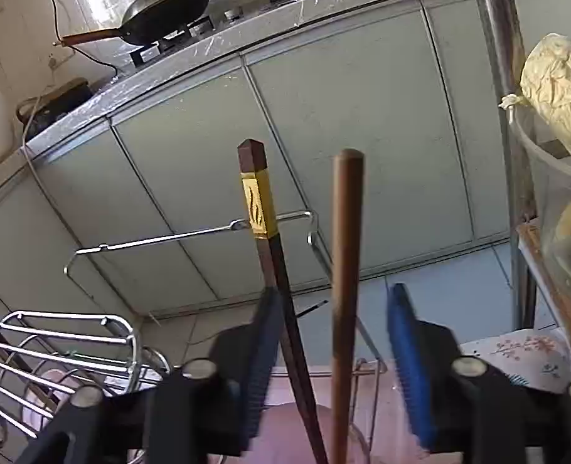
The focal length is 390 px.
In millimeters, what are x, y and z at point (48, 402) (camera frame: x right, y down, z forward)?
(-193, 138, 245)

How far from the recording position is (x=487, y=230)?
951 millimetres

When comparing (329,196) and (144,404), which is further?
(329,196)

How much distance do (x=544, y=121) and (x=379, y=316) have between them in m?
0.804

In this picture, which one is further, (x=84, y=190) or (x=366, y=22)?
(x=84, y=190)

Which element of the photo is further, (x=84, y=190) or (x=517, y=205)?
(x=84, y=190)

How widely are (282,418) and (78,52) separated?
5.446 ft

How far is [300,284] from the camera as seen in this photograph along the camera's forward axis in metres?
1.159

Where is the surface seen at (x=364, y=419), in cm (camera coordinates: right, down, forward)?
(5.8, 15.1, 28.0)

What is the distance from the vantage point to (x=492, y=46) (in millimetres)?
286

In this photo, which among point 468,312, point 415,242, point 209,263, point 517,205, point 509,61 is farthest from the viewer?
point 209,263

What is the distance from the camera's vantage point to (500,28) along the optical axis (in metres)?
0.267

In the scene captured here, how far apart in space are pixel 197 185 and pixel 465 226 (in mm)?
711

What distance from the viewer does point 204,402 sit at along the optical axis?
0.252 feet

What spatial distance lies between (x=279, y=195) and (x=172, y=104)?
0.344 m

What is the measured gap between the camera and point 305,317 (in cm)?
111.3

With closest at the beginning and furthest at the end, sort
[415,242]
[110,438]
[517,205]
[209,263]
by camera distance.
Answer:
[110,438] → [517,205] → [415,242] → [209,263]

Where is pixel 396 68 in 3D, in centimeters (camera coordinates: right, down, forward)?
(22.6, -34.0, 72.7)

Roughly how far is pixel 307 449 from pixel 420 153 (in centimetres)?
80.2

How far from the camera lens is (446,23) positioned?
0.649 metres

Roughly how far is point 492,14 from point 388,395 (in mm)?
343

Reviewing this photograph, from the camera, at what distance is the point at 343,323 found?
0.101 m

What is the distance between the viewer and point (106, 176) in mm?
989
